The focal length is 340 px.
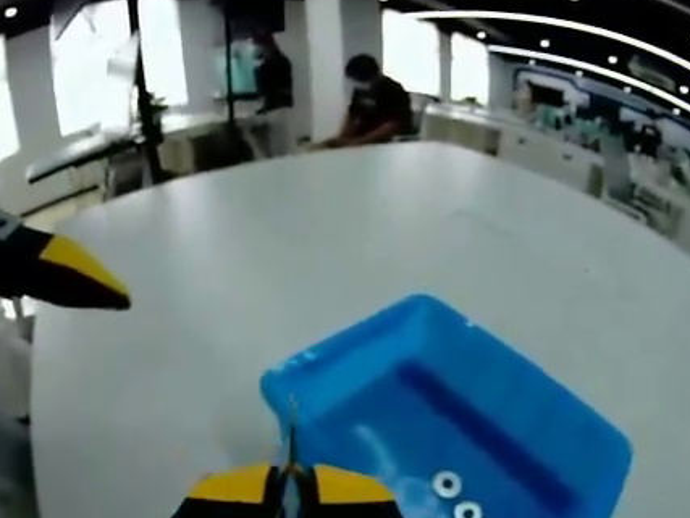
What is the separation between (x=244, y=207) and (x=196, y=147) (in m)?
2.38

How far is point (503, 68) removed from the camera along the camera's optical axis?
524.9 cm

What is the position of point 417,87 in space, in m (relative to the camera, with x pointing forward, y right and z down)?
(4.818, 1.215, -2.680)

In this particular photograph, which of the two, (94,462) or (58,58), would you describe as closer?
(94,462)

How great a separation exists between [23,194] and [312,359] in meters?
4.62

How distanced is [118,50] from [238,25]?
1.13 m

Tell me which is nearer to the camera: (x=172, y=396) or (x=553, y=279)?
(x=172, y=396)

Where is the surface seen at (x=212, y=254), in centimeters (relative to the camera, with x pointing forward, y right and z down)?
(36.7, -14.9, -0.7)

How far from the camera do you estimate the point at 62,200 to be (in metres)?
3.11

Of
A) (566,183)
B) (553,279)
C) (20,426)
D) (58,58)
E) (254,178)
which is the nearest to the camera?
(20,426)

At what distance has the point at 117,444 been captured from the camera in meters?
0.15

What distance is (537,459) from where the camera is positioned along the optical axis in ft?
0.50

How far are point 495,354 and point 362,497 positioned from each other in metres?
0.13

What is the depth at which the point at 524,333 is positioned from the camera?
0.886 ft

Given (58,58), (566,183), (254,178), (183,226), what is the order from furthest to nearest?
(58,58) > (566,183) > (254,178) > (183,226)

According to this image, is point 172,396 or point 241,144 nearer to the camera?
point 172,396

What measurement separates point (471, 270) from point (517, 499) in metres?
0.25

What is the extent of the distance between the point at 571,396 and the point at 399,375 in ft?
0.38

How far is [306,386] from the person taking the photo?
170mm

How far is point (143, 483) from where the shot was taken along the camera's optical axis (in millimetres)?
133

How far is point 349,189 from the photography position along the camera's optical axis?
58.2 centimetres

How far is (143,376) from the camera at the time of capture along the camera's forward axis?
203 mm

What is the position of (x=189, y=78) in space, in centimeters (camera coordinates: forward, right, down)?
(342.4, -174.6, -226.4)
